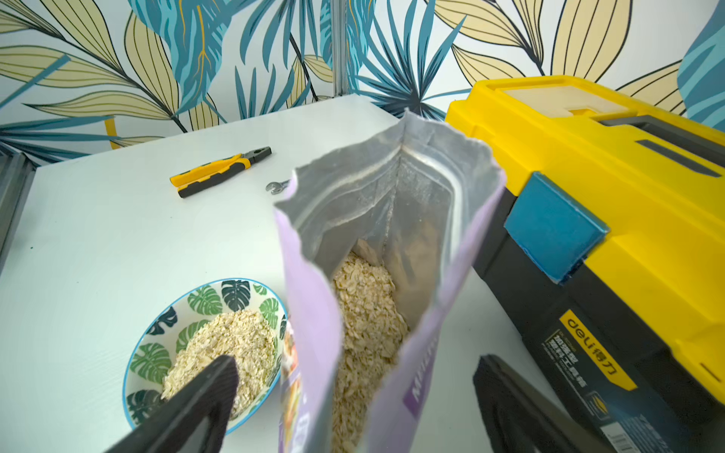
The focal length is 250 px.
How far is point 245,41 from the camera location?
0.61 m

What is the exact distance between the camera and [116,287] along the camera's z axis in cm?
30.3

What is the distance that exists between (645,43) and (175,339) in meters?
0.59

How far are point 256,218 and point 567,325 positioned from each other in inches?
15.04

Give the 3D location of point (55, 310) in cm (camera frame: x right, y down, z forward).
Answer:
(-33.3, 9.1, 28.1)

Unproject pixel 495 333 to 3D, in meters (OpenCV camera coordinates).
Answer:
(0.151, 0.112, 0.276)

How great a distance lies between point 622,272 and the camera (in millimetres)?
156

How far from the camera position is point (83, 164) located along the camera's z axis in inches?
18.70

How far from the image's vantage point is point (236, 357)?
220 millimetres

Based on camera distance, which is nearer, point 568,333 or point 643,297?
point 643,297

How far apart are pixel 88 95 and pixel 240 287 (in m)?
0.58

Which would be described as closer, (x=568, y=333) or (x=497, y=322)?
(x=568, y=333)

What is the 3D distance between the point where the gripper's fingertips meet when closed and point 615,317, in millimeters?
185

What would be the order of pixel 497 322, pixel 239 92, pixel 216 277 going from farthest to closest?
1. pixel 239 92
2. pixel 216 277
3. pixel 497 322

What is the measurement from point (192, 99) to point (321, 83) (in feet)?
1.16

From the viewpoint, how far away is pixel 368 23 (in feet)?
2.07

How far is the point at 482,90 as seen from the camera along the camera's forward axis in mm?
268

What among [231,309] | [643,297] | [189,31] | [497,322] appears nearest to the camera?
[643,297]

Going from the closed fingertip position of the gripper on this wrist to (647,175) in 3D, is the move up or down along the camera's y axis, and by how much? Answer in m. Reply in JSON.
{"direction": "up", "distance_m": 0.079}

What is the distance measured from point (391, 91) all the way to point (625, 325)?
0.62m

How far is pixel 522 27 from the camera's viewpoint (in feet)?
1.27

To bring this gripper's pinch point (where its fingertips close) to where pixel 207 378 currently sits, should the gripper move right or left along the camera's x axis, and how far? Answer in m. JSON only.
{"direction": "left", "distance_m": 0.047}

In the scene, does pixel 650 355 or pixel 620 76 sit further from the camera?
pixel 620 76

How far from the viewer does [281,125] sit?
0.60 metres

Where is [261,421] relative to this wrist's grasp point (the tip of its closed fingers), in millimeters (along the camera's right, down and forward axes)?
(-82, 109, 125)

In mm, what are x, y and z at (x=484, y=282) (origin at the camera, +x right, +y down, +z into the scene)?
(161, 69, 319)

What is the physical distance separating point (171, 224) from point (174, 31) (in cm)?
41.7
